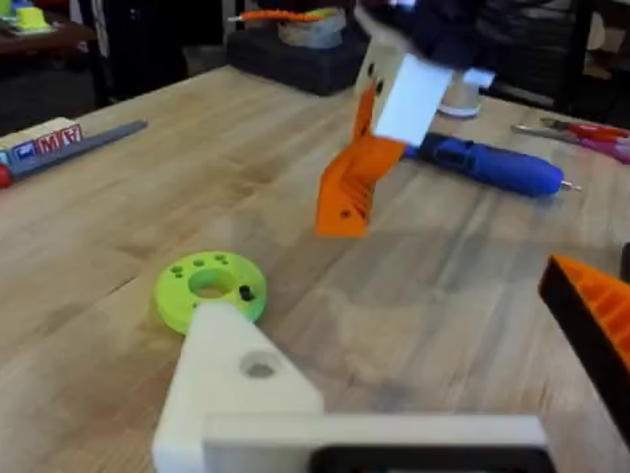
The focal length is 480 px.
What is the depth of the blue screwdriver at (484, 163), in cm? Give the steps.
Real size ≈ 4.7 cm
Opposite edges: (479, 183), (489, 145)
Size in the image = √((489 - 479)² + (183 - 145)²) = 39 px
Distance = focal length × real size / size in the image = 480 × 4.7 / 39 = 57.8 cm
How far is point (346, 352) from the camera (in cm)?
37.0
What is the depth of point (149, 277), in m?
0.421
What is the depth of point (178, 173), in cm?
57.2
